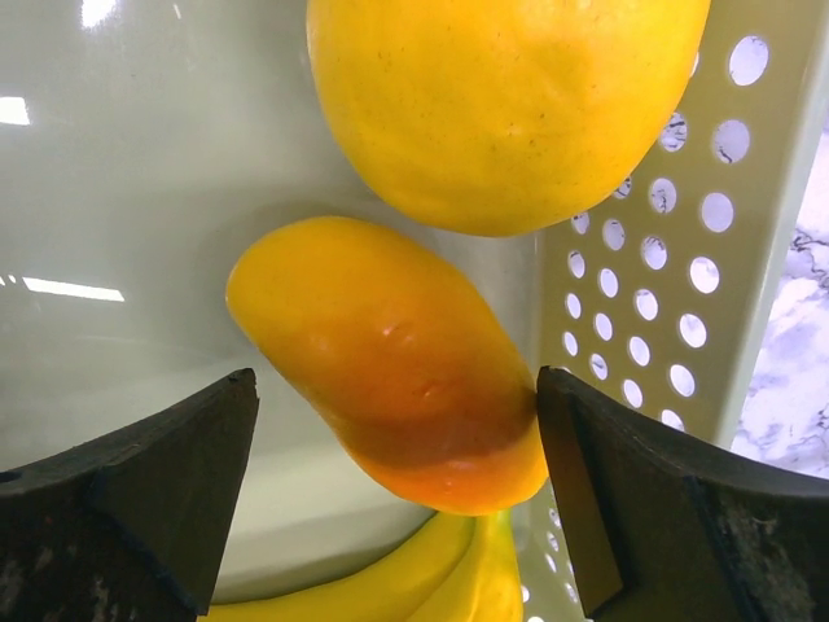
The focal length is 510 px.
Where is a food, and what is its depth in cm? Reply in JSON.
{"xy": [490, 117], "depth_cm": 8.2}
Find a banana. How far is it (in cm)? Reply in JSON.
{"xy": [384, 592], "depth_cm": 20.2}
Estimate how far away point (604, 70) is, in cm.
7.9
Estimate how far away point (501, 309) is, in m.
0.186
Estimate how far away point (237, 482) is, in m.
0.129
